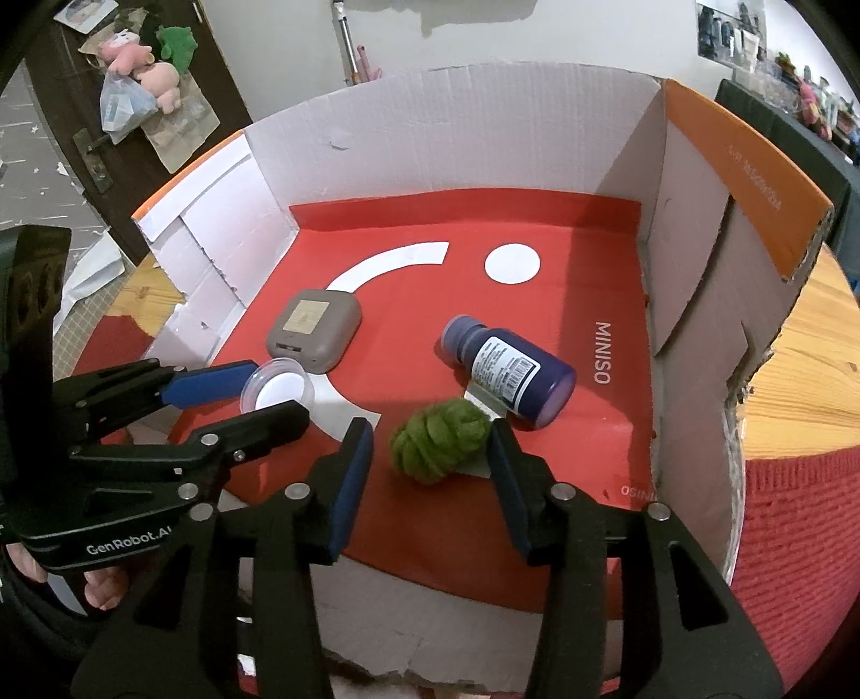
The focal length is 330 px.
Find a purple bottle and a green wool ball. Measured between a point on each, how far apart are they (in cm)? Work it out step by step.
Purple bottle: at (508, 370), depth ~ 11.9 cm
Green wool ball: at (441, 443), depth ~ 11.2 cm
Gap in the image plane ~ 3.5 cm
Depth gap = 11.9 - 11.2 = 0.7 cm
Total distance = sqrt(gap in the image plane**2 + depth gap**2) = sqrt(3.5**2 + 0.7**2) = 3.6 cm
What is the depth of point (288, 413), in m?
0.131
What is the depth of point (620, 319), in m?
0.147
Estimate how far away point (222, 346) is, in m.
0.203
